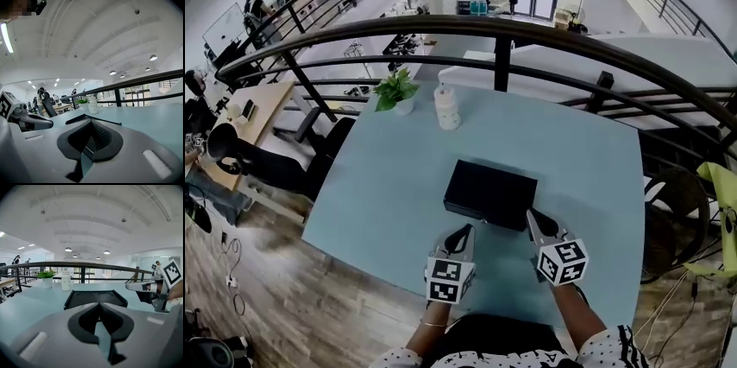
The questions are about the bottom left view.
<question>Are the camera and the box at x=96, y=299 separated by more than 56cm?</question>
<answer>No.</answer>
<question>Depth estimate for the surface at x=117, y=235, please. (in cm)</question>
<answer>327.0cm from the camera.</answer>
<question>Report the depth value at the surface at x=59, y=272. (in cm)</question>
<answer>Roughly 528.5cm from the viewpoint.</answer>
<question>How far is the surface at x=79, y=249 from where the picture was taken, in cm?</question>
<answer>Roughly 568.6cm.</answer>
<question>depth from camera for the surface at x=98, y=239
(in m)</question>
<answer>It's about 4.160m away.</answer>
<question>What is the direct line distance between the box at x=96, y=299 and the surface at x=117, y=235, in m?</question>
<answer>My estimate is 4.867m.</answer>
